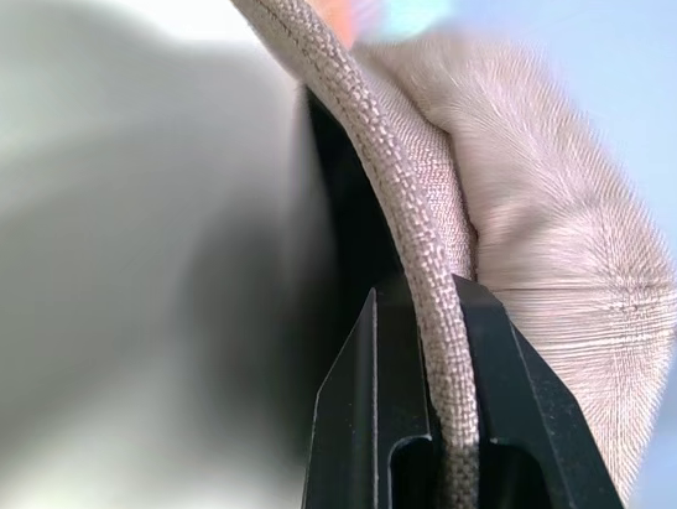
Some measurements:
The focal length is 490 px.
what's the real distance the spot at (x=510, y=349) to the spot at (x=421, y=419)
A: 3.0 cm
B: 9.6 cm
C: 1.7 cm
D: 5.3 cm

C

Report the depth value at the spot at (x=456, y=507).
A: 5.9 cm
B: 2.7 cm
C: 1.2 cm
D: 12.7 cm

A

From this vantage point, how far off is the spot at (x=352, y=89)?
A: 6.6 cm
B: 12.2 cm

A

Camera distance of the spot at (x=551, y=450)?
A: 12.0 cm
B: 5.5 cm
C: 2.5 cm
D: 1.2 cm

B

